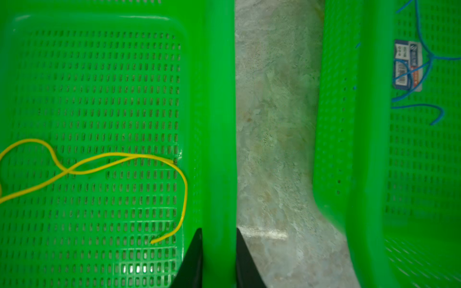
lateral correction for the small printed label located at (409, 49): right
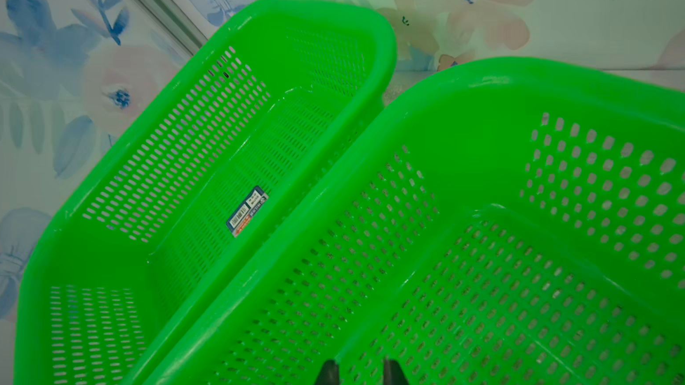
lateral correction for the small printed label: left
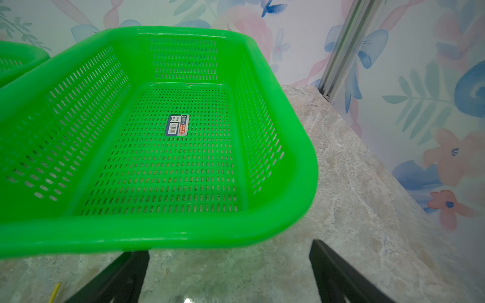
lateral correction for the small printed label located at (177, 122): left
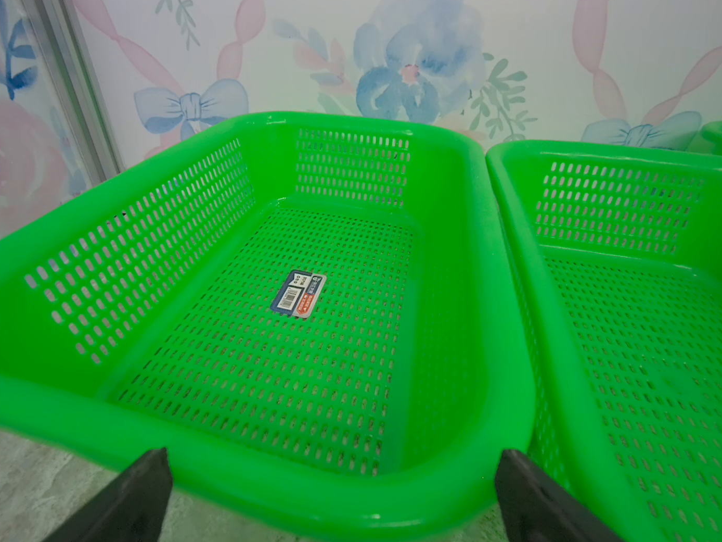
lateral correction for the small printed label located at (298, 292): left
